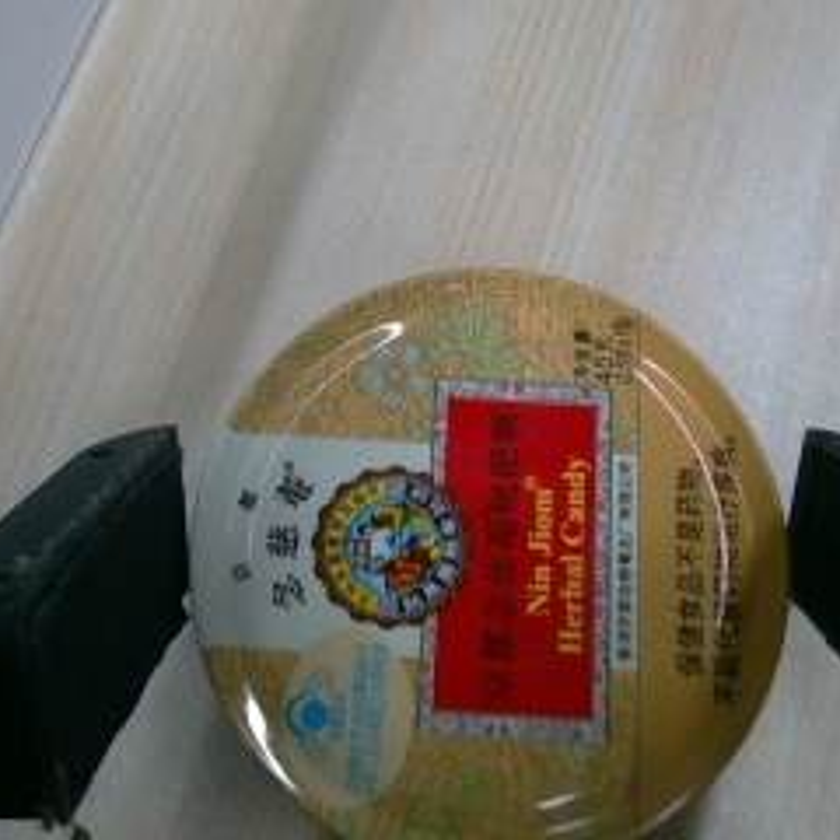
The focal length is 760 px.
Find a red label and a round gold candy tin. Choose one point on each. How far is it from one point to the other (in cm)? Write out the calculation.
Red label: pixel (516, 652), depth ≈ 8.6 cm
Round gold candy tin: pixel (488, 533), depth ≈ 8.9 cm
Offset in the image plane ≈ 1.4 cm
Depth offset = 8.9 − 8.6 = 0.3 cm
Straight-line distance = √(offset in the image plane² + depth offset²) = √(1.4² + 0.3²) = 1.4 cm
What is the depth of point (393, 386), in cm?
9.2
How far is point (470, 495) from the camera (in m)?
0.089
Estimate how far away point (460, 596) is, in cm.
8.7
